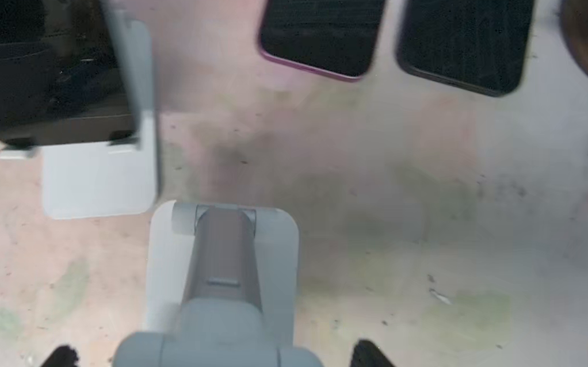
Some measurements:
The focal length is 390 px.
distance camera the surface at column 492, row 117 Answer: roughly 25.8 centimeters
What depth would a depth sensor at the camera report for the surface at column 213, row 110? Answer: roughly 23.0 centimeters
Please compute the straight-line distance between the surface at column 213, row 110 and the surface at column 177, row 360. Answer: roughly 17.2 centimeters
